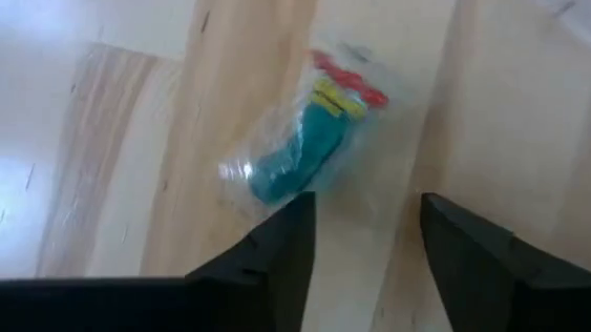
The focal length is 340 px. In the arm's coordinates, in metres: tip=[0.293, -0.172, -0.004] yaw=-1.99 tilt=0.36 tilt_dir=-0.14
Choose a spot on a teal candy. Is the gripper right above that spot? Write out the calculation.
Teal candy: pixel (299, 150)
Where the gripper would land: (370, 206)
Offset right in the picture: about -0.021 m
Offset up in the picture: about 0.018 m
Picture right, in the arm's axes = (cos(yaw), sin(yaw)) = (cos(-1.99), sin(-1.99)) = (-0.407, -0.913)
Picture up, in the arm's axes = (-sin(yaw), cos(yaw)) = (0.913, -0.407)
Move = offset right * picture right + offset up * picture up = -0.021 * (-0.407, -0.913) + 0.018 * (0.913, -0.407) = (0.025, 0.012) m
New position = tip + move = (0.293, -0.172) + (0.025, 0.012) = (0.318, -0.160) m
Length of the move = sqrt(0.025^2 + 0.012^2) = 0.028 m
Lined up (within 0.02 m)? 0.028 >= 0.02, so no
